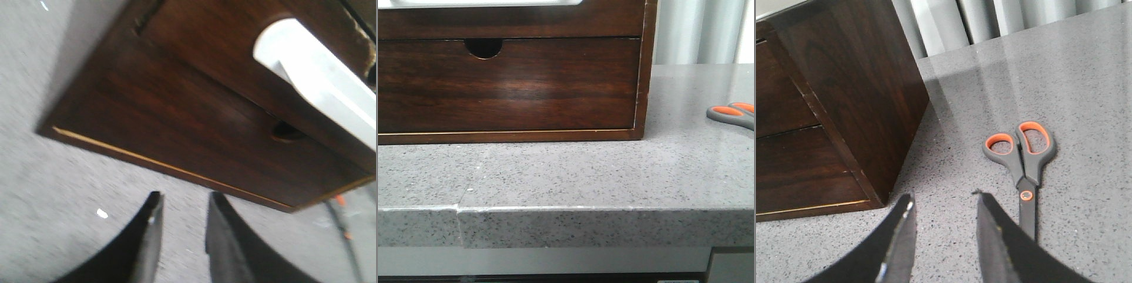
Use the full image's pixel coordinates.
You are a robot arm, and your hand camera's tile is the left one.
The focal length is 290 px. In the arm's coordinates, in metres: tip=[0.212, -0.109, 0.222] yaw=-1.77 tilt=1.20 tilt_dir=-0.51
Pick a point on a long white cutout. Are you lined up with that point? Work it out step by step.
Long white cutout: at (311, 77)
Where the gripper would land if it went straight down: (68, 274)
Gap right in the picture ≈ 0.052 m
Gap up in the picture ≈ 0.085 m
Picture right, in the arm's axes = (cos(yaw), sin(yaw)) = (cos(-1.77), sin(-1.77)) = (-0.198, -0.980)
Picture up, in the arm's axes = (-sin(yaw), cos(yaw)) = (0.980, -0.198)
Move = gap right × picture right + gap up × picture up = 0.052 × (-0.198, -0.980) + 0.085 × (0.980, -0.198) = (0.073, -0.068) m
Goal = tip + move = (0.212, -0.109) + (0.073, -0.068) = (0.285, -0.177) m
Length of the move = √(0.073² + (-0.068)²) = 0.100 m
Lined up (within 0.02 m)? 0.100 ≥ 0.02, so no
